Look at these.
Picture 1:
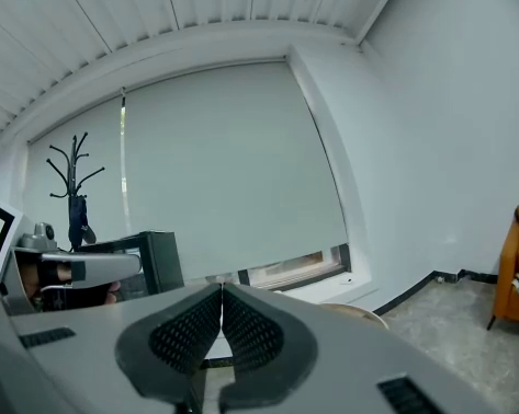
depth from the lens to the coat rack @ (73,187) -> Roughly 58 centimeters.
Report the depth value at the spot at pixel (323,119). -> Roughly 133 centimeters.
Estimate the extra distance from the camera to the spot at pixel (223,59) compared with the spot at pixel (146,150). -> Roughly 18 centimeters.
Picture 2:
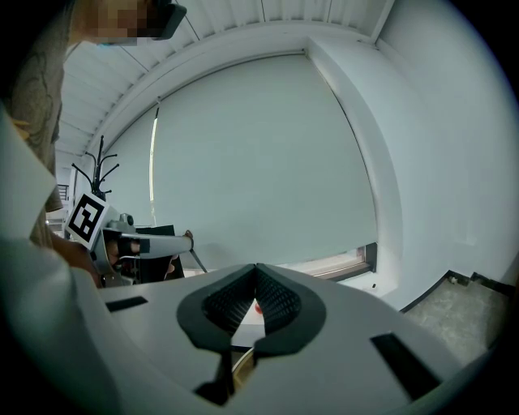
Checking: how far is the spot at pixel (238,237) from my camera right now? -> Roughly 77 centimeters.
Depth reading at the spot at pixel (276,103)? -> Roughly 75 centimeters.
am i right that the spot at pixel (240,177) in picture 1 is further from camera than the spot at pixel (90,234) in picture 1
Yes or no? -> Yes.
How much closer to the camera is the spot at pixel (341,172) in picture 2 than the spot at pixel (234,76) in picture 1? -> 68 centimeters.
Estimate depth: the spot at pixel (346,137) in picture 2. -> Roughly 67 centimeters.
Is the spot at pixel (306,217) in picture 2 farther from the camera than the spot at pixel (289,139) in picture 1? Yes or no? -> No.
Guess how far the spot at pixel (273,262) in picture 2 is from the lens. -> Roughly 73 centimeters.
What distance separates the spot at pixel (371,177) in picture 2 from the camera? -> Roughly 63 centimeters.
